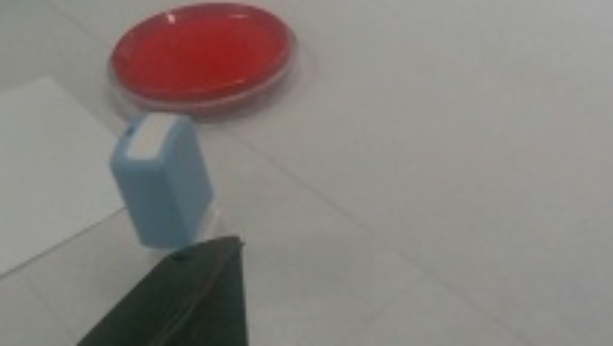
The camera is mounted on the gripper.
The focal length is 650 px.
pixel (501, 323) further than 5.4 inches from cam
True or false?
True
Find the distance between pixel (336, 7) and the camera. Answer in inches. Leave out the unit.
13.6
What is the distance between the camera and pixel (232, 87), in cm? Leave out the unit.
26.7
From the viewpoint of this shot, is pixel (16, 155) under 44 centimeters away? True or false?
True
